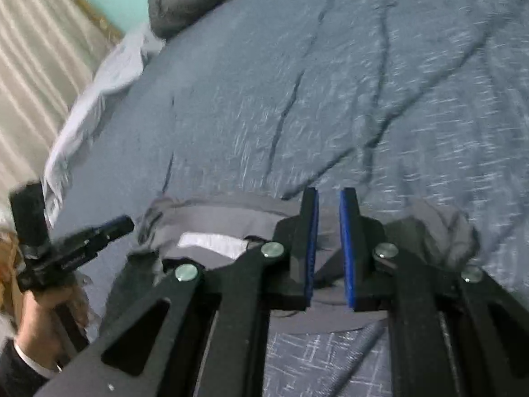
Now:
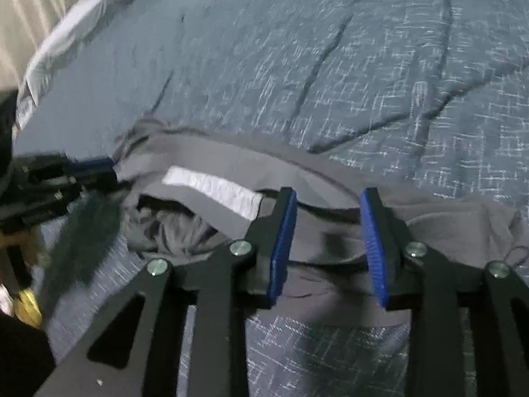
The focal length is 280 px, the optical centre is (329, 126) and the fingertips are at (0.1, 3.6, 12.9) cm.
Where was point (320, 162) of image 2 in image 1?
[291, 205]
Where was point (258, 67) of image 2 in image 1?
[236, 136]
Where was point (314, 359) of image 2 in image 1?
[304, 363]
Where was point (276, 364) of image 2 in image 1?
[279, 371]
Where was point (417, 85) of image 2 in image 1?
[357, 120]
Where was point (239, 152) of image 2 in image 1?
[231, 210]
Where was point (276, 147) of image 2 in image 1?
[258, 200]
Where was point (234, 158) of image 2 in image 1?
[228, 216]
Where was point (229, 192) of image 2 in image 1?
[224, 244]
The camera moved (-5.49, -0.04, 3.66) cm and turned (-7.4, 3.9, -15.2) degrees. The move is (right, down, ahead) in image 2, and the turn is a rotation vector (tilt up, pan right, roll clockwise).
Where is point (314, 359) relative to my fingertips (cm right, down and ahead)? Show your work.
Match in image 1: (304, 363)
Lens distortion: too large to triangulate
Depth by eye ≈ 11.3 cm
Right of the camera ≈ -0.8 cm
Down from the camera ≈ 12.7 cm
From the fingertips = (right, down, depth) - fingertips = (-0.8, 12.7, 11.3) - (0.1, 3.6, 12.9) = (-0.9, 9.1, -1.6) cm
If I closed now, would that point be between the fingertips? no
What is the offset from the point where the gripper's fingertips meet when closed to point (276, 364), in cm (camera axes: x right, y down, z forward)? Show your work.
Match in image 1: (279, 371)
Lens distortion: too large to triangulate
Depth by eye ≈ 11.3 cm
Right of the camera ≈ -2.9 cm
Down from the camera ≈ 13.4 cm
From the fingertips = (right, down, depth) - fingertips = (-2.9, 13.4, 11.3) - (0.1, 3.6, 12.9) = (-3.0, 9.8, -1.6) cm
If I closed now, would that point be between the fingertips? no
